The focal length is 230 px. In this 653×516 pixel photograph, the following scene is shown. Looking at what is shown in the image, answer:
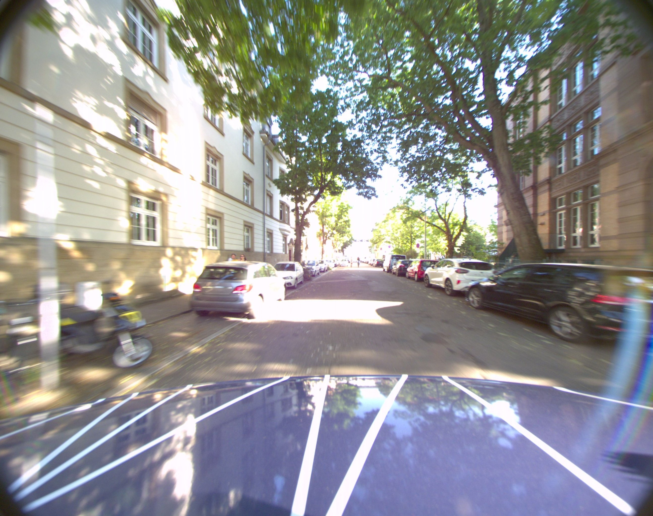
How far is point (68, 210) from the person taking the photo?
18.5ft

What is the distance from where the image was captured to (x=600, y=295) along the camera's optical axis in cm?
386

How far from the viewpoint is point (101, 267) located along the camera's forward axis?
249 inches

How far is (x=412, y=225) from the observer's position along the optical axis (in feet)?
120

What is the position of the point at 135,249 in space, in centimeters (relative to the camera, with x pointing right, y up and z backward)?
(-627, 36, -750)

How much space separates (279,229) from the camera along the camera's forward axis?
70.6 ft

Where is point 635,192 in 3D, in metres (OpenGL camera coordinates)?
(13.42, 2.95, -9.99)

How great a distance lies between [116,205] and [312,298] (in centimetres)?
718

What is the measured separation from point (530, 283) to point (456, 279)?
142 inches

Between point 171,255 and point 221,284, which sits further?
point 171,255

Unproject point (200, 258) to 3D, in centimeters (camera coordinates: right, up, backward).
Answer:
(-579, 8, -1043)

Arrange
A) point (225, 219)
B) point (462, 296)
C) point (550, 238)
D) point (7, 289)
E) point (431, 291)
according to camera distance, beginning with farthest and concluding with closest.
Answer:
point (550, 238) > point (225, 219) > point (431, 291) > point (462, 296) > point (7, 289)

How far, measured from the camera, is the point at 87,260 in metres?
5.98

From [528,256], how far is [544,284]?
25.1 ft

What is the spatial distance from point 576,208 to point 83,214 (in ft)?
81.7

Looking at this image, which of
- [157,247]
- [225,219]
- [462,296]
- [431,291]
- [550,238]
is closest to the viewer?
[157,247]

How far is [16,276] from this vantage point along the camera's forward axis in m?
4.73

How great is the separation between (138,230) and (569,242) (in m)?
22.5

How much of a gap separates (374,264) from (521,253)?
101 ft

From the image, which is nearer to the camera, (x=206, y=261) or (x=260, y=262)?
(x=206, y=261)

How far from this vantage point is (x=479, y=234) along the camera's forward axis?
178 feet

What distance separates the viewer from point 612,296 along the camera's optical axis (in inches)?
146

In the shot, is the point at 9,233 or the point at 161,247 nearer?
the point at 9,233
